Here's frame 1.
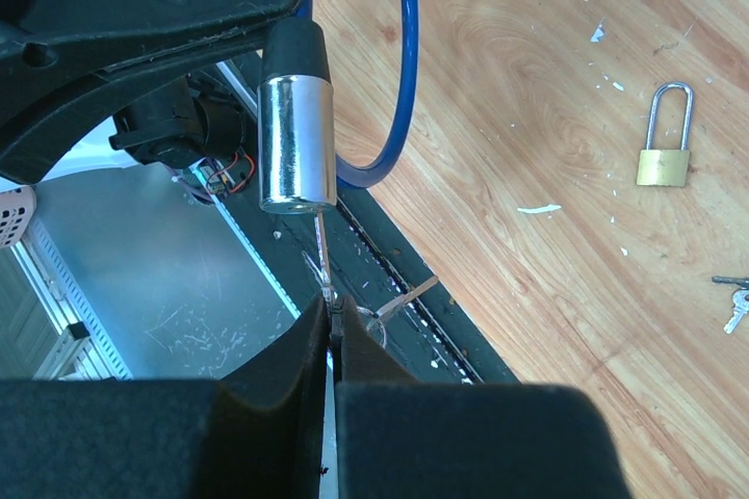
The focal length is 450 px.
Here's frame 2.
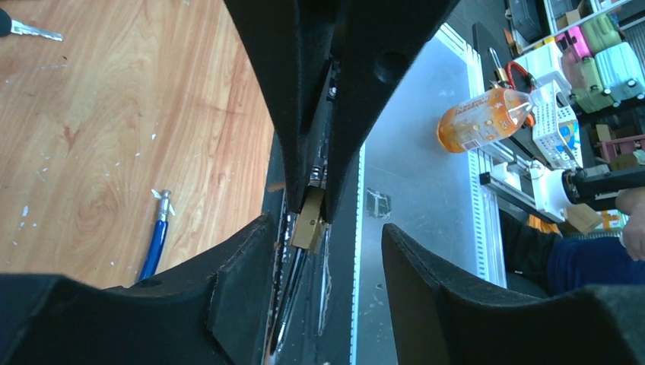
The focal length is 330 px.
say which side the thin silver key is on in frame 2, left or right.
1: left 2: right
1
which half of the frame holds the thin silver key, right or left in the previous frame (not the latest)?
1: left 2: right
2
